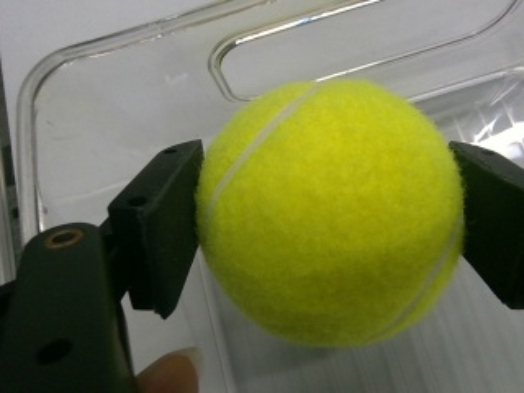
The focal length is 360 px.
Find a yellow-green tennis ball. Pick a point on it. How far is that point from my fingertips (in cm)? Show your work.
Where the fingertips would meet: at (317, 181), depth ~ 10.8 cm
Yellow-green tennis ball: at (328, 195), depth ~ 7.8 cm
Forward = object depth - fingertip depth = 7.8 - 10.8 = -3.0 cm
Right of the fingertips ~ 0.1 cm
Down from the fingertips ~ 0.4 cm
Distance = sqrt(forward**2 + right**2 + down**2) = sqrt((-3.0)**2 + 0.1**2 + 0.4**2) = 3.0 cm
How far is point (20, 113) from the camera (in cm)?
15.5
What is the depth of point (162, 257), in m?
0.08
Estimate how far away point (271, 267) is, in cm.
8.2
